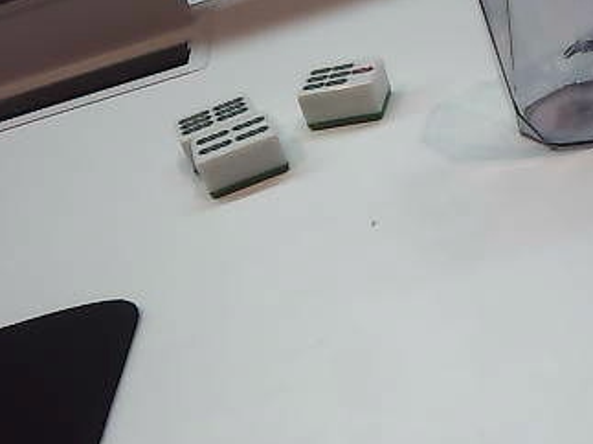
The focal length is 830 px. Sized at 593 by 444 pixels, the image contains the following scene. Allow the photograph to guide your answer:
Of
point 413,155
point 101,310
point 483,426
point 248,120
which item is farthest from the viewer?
point 248,120

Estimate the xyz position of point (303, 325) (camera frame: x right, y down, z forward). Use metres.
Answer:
(0.003, 0.041, 0.329)

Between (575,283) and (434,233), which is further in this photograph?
(434,233)

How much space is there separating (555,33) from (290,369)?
173 mm

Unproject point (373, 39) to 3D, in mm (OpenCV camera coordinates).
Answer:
(51, -119, 555)

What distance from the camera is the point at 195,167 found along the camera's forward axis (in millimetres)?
458

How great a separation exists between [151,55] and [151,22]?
0.151 ft

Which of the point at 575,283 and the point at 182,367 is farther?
the point at 182,367

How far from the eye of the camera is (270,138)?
0.432m

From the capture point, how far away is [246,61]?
59.9cm

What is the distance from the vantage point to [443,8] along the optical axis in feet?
1.844

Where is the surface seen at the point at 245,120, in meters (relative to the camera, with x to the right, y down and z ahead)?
(-0.027, -0.054, 0.456)

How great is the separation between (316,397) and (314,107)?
0.689 feet

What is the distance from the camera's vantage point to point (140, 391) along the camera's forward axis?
331mm

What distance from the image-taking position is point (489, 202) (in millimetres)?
355

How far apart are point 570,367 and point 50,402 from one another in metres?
0.203

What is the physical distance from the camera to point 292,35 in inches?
24.06

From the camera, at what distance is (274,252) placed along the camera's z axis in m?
0.382

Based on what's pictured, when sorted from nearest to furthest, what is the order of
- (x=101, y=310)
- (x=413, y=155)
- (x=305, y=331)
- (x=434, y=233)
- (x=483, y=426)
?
(x=483, y=426), (x=305, y=331), (x=434, y=233), (x=101, y=310), (x=413, y=155)

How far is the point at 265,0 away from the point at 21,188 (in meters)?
0.263

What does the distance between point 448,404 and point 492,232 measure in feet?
0.313

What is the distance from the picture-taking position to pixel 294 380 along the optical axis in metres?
0.305

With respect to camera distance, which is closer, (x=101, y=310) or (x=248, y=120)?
(x=101, y=310)
